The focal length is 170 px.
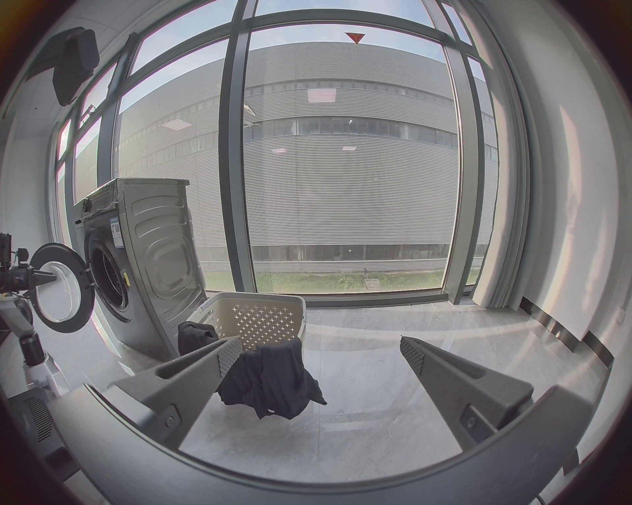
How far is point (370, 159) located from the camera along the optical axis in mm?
891

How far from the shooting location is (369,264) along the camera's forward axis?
1110mm

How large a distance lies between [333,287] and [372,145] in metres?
0.934

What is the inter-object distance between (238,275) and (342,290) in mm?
695

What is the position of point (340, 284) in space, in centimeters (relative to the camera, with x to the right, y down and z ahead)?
(16.2, 22.5, 115.7)

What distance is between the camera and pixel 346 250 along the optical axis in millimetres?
1080

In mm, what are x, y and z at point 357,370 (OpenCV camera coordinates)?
(179, 521, 652)

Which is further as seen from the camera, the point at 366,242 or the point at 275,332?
the point at 366,242

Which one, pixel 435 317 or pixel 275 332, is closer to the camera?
pixel 275 332

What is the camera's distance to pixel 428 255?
1086 millimetres

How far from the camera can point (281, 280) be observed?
45.45 inches

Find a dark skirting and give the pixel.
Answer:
(565,329)

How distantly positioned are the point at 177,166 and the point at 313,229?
1.051m

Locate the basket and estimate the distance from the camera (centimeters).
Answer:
(253, 318), 66.0 centimeters

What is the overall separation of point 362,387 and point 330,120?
4.309 ft

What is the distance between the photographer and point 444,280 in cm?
113.0

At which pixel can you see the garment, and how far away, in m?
(270, 381), 0.369 m

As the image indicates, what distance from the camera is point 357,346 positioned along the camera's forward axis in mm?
784

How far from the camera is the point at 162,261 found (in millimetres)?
570

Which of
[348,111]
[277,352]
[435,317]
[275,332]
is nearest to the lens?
[277,352]
